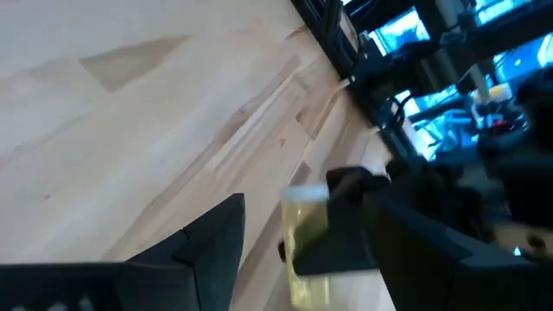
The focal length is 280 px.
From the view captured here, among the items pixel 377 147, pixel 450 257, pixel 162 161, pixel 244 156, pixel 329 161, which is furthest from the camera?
pixel 377 147

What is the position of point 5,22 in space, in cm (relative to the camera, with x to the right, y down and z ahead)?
(-18.4, -8.9, 18.5)

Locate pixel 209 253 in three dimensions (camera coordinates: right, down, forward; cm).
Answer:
(-1.7, 2.3, 6.6)

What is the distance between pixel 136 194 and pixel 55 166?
0.176 ft

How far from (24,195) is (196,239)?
167mm

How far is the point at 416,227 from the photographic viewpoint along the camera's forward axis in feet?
0.245

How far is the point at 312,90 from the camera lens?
1.402ft

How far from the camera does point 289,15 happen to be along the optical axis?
0.444m

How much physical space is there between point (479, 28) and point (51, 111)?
49.8cm

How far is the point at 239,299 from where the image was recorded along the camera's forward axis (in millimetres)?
246

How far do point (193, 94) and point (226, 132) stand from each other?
49mm

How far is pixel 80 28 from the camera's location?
0.216 m

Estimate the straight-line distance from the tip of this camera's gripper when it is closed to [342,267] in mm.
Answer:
68

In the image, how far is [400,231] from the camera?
80 mm

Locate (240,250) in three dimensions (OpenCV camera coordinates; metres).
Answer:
(-0.014, 0.033, 0.097)

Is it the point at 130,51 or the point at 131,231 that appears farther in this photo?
the point at 130,51

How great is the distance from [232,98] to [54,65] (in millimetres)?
154

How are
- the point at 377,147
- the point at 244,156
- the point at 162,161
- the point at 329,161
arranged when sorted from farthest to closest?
1. the point at 377,147
2. the point at 329,161
3. the point at 244,156
4. the point at 162,161

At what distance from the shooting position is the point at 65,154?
18.7 cm

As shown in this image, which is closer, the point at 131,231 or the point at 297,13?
the point at 131,231

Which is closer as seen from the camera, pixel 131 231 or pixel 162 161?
pixel 131 231

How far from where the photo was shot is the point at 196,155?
0.844ft

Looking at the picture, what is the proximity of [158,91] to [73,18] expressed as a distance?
79mm

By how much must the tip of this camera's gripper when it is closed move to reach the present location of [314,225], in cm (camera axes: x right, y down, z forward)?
(0.8, 2.0, 4.6)

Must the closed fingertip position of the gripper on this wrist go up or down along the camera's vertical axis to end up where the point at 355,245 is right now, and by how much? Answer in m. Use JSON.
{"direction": "down", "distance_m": 0.032}

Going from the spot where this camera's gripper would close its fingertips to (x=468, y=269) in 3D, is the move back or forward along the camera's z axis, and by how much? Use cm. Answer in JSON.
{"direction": "back", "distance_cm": 5.4}

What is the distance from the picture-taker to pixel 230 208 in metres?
0.089
